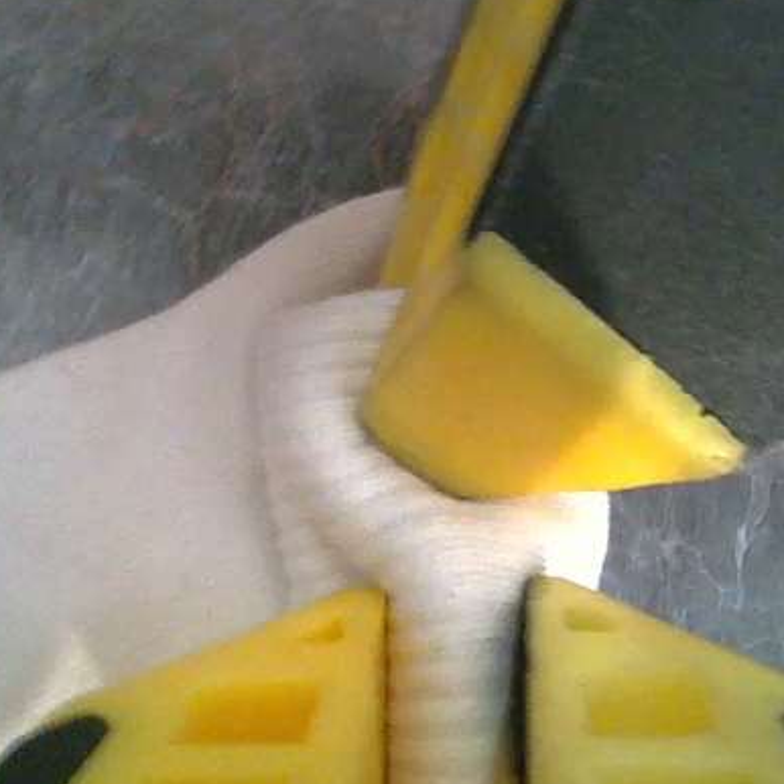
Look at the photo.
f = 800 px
Across and up/down, how far is the soft white knit sock @ <360, 520> from where the TCP is pointing?
left by 0.5 in, up by 0.5 in
How far away does the soft white knit sock @ <360, 520> sit from the point where this was shot?
3.6 in
